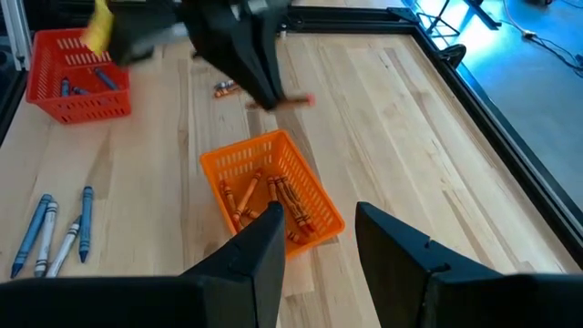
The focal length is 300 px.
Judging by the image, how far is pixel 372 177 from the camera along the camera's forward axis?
1.416 ft

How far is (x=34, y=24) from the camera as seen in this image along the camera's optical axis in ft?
1.566

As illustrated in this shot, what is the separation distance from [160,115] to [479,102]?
0.558 meters

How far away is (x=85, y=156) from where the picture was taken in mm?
382

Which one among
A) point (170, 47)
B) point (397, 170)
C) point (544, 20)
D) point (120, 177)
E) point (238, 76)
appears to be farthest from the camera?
point (544, 20)

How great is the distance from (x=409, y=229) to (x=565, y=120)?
8.875ft

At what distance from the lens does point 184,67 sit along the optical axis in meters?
0.506

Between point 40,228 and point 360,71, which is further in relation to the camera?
point 360,71

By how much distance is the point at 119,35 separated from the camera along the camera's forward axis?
16.7 centimetres

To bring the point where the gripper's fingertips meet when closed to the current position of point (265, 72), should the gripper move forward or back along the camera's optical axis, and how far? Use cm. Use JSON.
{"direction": "forward", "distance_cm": 13.3}

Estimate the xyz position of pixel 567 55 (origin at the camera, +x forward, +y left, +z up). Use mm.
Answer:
(2561, -2369, 952)

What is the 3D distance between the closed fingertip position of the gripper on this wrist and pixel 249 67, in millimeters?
158

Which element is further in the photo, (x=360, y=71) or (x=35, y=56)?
(x=360, y=71)

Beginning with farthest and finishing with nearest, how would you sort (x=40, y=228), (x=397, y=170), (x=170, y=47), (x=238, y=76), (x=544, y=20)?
(x=544, y=20) → (x=170, y=47) → (x=397, y=170) → (x=40, y=228) → (x=238, y=76)

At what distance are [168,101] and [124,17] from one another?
1.011 feet

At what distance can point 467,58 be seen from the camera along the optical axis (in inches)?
91.53

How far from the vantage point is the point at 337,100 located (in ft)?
1.694

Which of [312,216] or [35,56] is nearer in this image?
[312,216]

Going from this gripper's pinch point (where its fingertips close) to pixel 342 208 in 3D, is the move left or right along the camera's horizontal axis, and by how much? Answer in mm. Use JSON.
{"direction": "right", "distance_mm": 49}

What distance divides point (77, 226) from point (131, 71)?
274 millimetres

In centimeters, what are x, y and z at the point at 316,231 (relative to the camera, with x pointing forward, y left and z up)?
(36.1, -2.4, -8.3)

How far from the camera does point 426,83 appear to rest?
0.583m

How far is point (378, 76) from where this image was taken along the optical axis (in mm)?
573

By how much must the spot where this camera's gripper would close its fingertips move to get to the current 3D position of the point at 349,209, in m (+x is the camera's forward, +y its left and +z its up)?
(0.287, -0.059, -0.042)

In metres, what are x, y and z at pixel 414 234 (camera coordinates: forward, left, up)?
(0.078, -0.031, -0.019)

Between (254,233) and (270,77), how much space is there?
0.189 meters

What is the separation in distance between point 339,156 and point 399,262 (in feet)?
1.242
